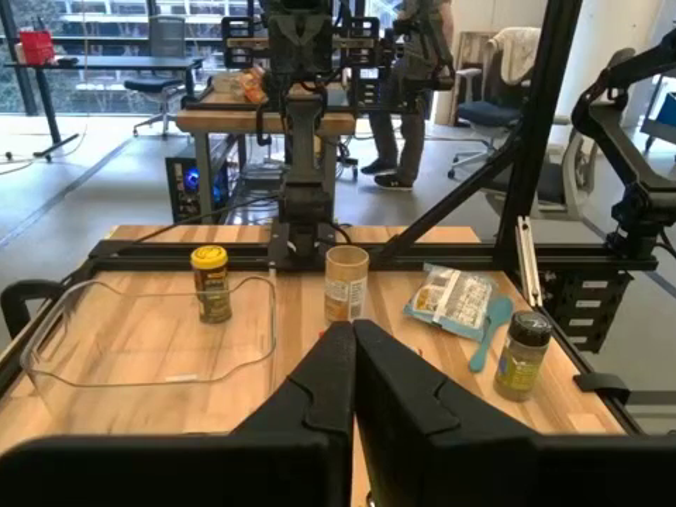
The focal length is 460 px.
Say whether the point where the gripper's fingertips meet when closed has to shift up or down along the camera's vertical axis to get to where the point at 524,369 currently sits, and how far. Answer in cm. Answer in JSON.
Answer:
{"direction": "down", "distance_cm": 11.4}

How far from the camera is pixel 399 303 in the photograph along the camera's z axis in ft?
2.402

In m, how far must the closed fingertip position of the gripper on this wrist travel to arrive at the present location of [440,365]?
0.532

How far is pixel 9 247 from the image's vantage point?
260.1 cm

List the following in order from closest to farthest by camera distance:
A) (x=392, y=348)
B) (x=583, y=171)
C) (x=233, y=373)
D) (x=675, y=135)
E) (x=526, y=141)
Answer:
(x=392, y=348)
(x=233, y=373)
(x=526, y=141)
(x=583, y=171)
(x=675, y=135)

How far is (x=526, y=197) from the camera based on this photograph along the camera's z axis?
2.499 ft

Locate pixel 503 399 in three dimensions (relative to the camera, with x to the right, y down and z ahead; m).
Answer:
(0.201, 0.177, 0.561)

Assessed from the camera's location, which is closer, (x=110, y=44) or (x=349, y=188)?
(x=349, y=188)

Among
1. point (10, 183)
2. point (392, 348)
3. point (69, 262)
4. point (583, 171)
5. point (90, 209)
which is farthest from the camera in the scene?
point (10, 183)

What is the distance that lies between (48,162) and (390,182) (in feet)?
9.858

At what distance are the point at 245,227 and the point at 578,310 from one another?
2.202 feet

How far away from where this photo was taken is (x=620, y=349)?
1915 millimetres

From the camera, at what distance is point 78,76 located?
4459 mm

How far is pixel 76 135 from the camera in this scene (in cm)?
441.5

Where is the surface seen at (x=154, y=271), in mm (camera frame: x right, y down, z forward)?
(-325, 31, 789)

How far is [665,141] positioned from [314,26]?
175.29 inches

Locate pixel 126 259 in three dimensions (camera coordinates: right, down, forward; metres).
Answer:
(-0.377, 0.011, 0.790)

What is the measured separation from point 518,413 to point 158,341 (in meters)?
0.475

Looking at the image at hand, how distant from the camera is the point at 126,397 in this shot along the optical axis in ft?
1.744

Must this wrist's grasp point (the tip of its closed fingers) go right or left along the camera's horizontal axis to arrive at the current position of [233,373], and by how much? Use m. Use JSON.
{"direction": "left", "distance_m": 0.140}

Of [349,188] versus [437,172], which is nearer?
[349,188]

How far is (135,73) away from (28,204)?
1.695 metres

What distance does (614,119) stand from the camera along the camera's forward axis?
34.60 inches

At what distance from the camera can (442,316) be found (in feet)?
2.164

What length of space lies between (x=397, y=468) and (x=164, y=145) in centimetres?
482.7

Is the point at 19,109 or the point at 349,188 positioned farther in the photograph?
the point at 19,109

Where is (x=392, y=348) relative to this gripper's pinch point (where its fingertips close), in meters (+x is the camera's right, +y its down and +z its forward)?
(0.006, -0.002, -0.021)
